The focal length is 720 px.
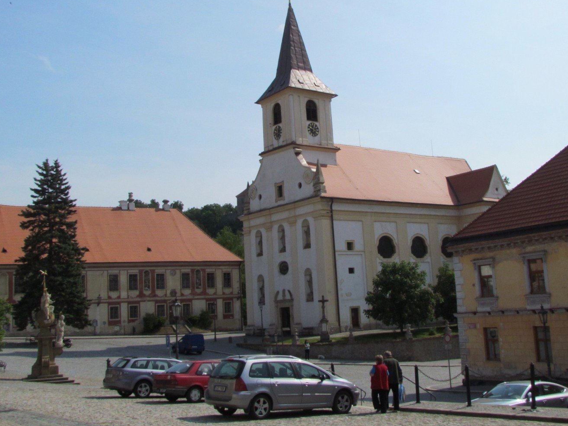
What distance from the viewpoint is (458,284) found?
29932mm

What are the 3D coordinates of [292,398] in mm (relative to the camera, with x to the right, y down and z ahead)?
(206, 4409, 17114)

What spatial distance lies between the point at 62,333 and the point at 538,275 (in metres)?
34.4

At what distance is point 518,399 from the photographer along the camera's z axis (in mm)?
17718

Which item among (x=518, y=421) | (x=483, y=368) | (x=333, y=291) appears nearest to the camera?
(x=518, y=421)

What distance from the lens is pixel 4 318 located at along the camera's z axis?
3445 centimetres

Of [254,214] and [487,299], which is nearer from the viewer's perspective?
[487,299]

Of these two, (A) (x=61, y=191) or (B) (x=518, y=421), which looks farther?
(A) (x=61, y=191)

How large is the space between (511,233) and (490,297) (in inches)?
109

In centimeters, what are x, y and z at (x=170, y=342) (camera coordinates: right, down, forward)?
(-841, 964, 5423)

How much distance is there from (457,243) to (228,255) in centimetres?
4310

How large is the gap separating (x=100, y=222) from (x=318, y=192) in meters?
25.2

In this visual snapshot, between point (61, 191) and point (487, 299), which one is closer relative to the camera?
point (487, 299)

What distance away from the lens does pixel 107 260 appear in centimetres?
6544

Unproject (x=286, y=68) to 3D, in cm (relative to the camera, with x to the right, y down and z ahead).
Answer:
(21, -1232, 6207)

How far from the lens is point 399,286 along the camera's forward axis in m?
46.7

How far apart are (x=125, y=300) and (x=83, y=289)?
958 centimetres

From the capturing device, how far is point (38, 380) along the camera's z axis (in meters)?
30.7

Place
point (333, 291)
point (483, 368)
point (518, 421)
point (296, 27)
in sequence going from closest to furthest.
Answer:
1. point (518, 421)
2. point (483, 368)
3. point (333, 291)
4. point (296, 27)

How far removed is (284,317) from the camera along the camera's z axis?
57.5 metres

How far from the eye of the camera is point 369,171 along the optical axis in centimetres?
6151

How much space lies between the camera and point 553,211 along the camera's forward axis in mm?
26799

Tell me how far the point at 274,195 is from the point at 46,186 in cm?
1775
